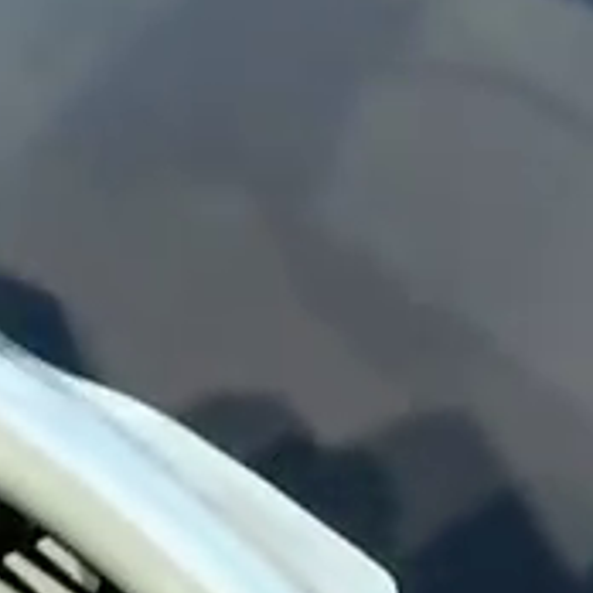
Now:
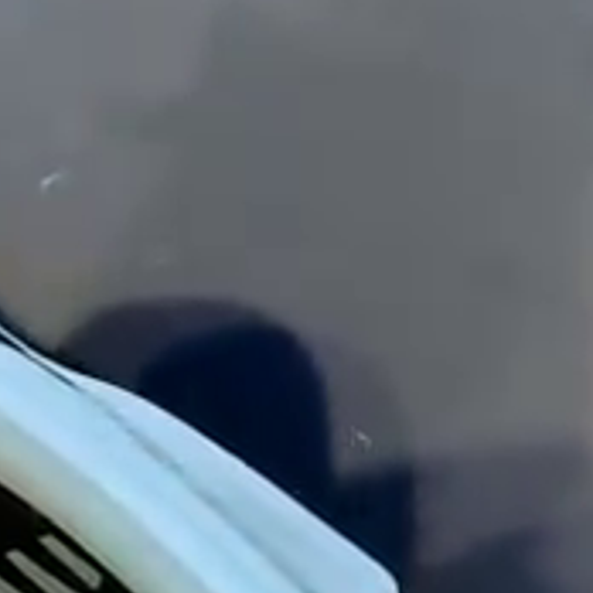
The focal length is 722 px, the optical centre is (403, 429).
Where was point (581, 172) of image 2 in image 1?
[350, 81]
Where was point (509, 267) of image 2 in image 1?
[290, 121]
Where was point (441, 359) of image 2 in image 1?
[238, 157]
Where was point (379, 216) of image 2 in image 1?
[229, 89]
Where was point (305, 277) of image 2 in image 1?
[182, 111]
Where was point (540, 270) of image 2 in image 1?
[307, 125]
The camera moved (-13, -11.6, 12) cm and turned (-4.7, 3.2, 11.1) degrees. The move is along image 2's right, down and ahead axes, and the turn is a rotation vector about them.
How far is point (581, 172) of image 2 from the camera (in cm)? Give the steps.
Same point in image 1: (350, 81)
Lens distortion: too large to triangulate
Depth ≈ 19.1 cm
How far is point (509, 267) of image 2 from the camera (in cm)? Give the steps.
Same point in image 1: (290, 121)
Lens distortion: too large to triangulate
Depth ≈ 18.5 cm
